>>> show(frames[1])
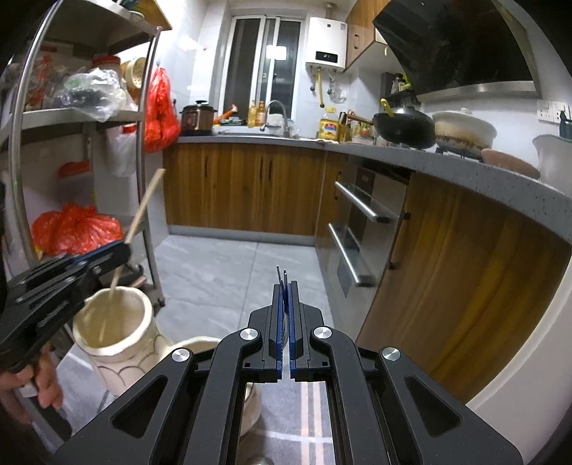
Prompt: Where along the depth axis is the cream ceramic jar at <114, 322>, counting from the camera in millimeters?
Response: approx. 157 mm

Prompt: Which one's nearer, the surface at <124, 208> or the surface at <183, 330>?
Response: the surface at <183, 330>

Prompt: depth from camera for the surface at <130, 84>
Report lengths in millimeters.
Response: approx. 751 mm

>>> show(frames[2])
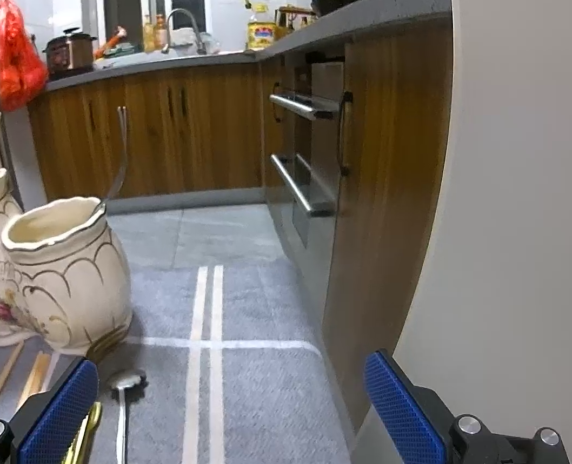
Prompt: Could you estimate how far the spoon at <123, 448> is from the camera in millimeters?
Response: approx. 141 mm

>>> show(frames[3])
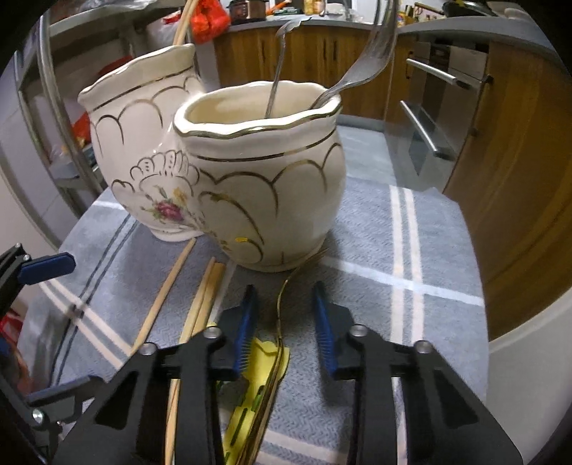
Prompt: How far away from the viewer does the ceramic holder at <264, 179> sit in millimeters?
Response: approx. 81 mm

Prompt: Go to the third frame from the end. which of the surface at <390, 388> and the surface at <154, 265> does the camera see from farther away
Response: the surface at <154, 265>

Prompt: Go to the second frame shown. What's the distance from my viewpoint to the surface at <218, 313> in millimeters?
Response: approx. 256 mm

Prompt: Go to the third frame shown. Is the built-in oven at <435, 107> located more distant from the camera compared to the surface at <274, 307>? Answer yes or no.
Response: yes

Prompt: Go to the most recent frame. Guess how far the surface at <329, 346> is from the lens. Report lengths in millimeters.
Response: approx. 75 mm

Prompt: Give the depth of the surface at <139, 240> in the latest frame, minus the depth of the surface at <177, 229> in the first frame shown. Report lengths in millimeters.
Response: -1484 mm

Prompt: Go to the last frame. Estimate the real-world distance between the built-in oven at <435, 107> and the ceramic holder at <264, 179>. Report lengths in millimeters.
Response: approx. 738 mm

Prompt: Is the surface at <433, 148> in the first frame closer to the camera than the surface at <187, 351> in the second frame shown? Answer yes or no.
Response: no

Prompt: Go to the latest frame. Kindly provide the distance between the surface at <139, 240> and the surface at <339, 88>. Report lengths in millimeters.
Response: approx. 190 mm

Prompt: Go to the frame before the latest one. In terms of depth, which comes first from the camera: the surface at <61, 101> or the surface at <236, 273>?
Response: the surface at <236, 273>

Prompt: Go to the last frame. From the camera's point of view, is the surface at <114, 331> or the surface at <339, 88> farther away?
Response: the surface at <114, 331>

